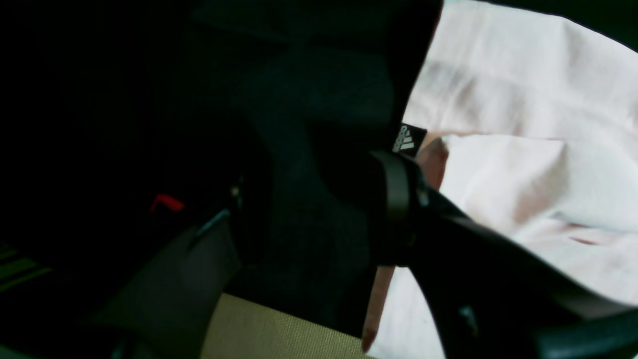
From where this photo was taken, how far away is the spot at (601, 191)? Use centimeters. 14.5 cm or so.
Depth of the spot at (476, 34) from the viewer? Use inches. That's 5.7 in.
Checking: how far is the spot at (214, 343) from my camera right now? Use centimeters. Maybe 21.9 cm.
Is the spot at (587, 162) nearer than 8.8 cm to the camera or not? no
